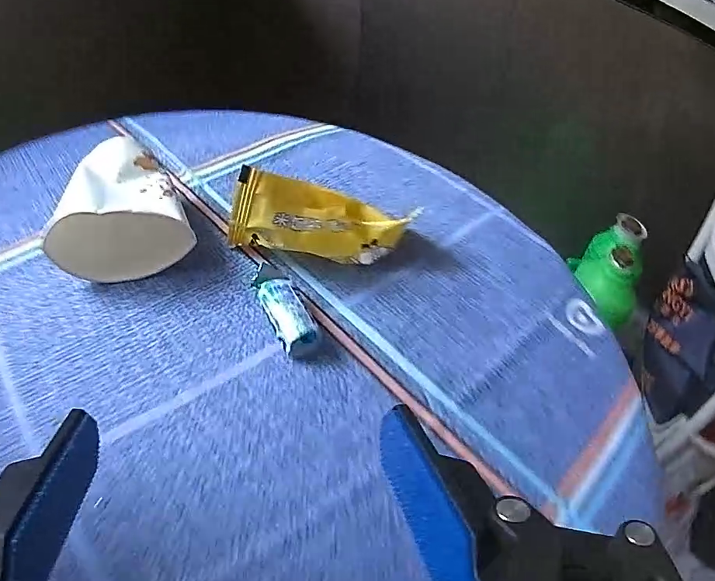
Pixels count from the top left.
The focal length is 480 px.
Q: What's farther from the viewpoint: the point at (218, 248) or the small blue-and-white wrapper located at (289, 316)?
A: The point at (218, 248) lies farther out.
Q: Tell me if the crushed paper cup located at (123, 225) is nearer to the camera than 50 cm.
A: Yes
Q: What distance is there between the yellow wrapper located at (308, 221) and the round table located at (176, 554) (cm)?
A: ~17.0 cm
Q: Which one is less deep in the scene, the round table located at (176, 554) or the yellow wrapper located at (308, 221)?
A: The round table.
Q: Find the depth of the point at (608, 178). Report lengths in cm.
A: Close to 94.3 cm.
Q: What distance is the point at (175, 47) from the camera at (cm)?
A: That's 80.5 cm.
